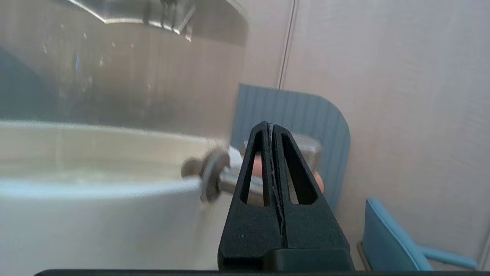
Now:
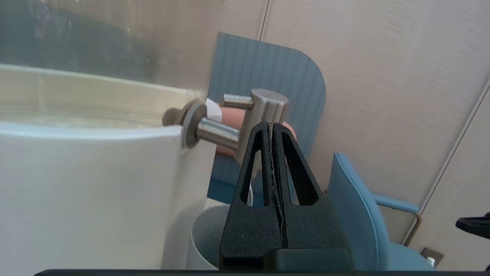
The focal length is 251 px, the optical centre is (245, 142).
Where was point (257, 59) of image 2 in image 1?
[277, 107]
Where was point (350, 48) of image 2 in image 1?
[371, 91]
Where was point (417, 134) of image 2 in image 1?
[458, 176]
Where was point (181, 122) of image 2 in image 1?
[201, 173]
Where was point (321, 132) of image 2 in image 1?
[349, 178]
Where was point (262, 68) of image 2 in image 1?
[282, 115]
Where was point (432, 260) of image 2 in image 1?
out of view
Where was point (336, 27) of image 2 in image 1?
[354, 72]
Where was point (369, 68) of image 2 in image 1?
[393, 109]
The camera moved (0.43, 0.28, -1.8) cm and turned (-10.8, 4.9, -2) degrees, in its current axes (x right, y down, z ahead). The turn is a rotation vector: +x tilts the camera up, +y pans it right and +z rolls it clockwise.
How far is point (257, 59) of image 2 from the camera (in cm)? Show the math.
Same point in image 1: (277, 107)
Lens distortion: small
Without the rotation = (277, 107) rotated by (10.8, -4.9, 2) degrees = (258, 58)
Shift in x = 258 - 257 = 1 px, too small to triangulate
Estimated depth: about 100.6 cm
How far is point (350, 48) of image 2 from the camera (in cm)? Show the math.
Same point in image 1: (371, 91)
Lens distortion: small
Without the rotation = (371, 91) rotated by (10.8, -4.9, 2) degrees = (354, 47)
Shift in x = 354 - 350 = 4 px, too small to triangulate
Estimated depth: about 93.5 cm
